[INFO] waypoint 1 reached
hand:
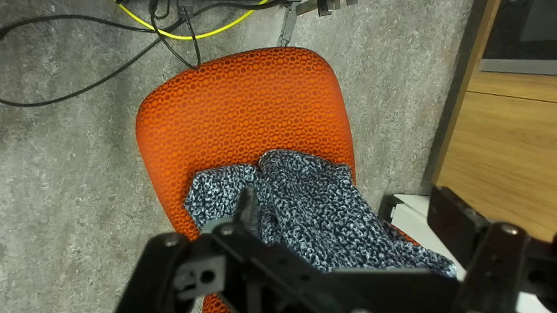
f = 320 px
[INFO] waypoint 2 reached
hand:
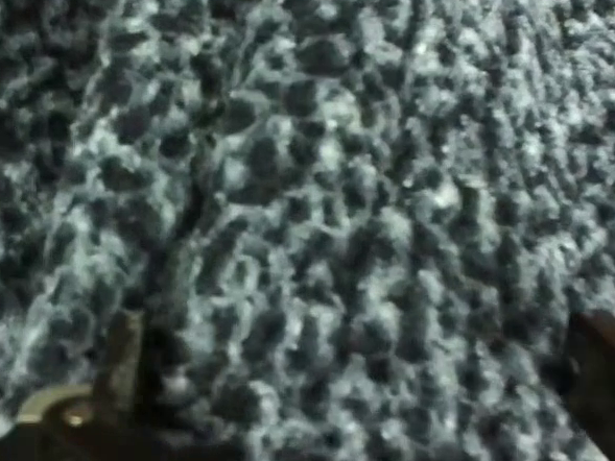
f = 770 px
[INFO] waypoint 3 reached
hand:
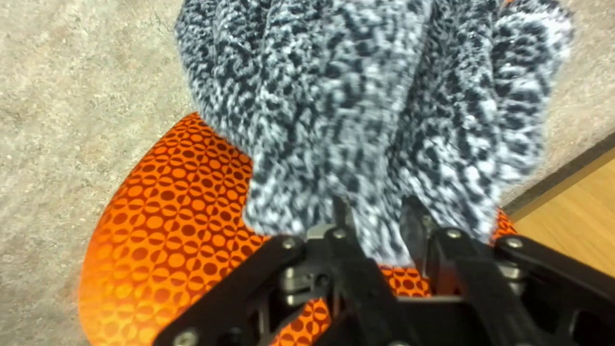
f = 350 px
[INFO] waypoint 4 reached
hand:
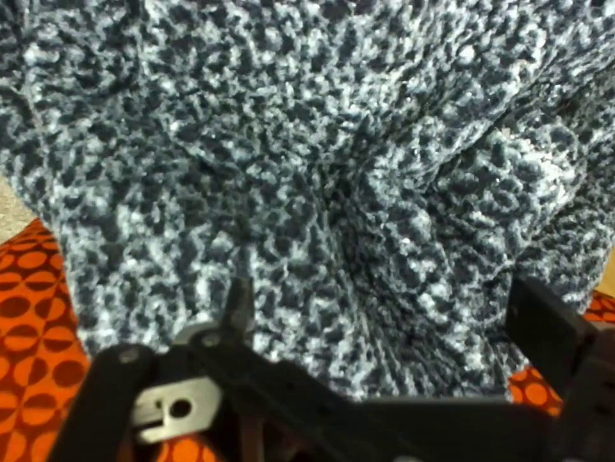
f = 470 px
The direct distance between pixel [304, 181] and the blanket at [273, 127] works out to 0.05 m.
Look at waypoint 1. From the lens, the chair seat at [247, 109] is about 0.77 m away.
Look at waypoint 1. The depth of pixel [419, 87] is 1.39 m.
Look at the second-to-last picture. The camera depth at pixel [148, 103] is 1.15 m.
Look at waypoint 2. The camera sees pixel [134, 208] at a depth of 0.15 m.
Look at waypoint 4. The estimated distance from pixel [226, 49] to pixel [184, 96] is 0.03 m.
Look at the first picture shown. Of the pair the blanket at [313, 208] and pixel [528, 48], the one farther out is pixel [528, 48].
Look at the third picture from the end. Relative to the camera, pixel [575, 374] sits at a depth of 0.16 m.
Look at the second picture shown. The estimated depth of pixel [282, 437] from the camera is 0.14 m.
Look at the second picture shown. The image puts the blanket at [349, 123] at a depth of 0.16 m.
